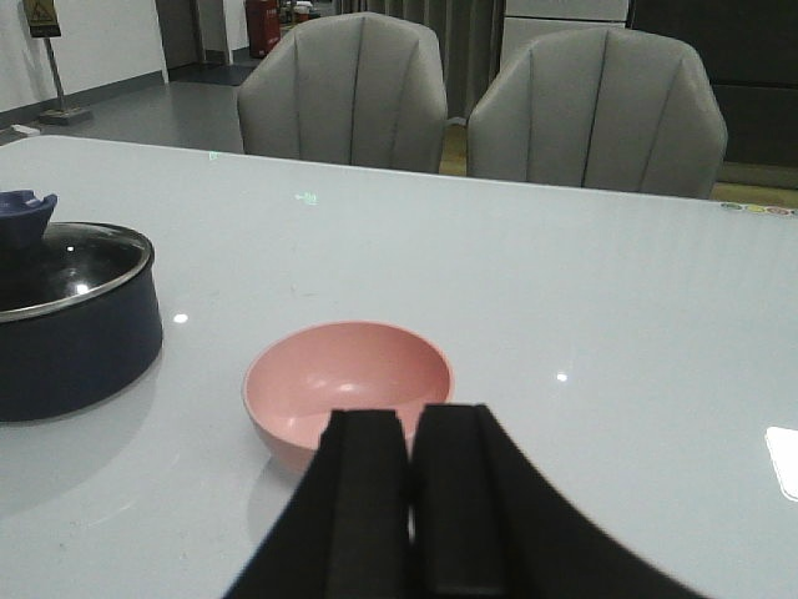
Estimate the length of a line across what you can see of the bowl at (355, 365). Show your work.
True span ≈ 13.4 cm
Edge pixels: (250, 414), (446, 361)
Span in the image = sqrt((446 - 250)^2 + (414 - 361)^2) = 203 px
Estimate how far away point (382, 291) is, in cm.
61.0
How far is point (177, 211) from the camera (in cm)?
79.9
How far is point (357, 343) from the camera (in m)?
0.459
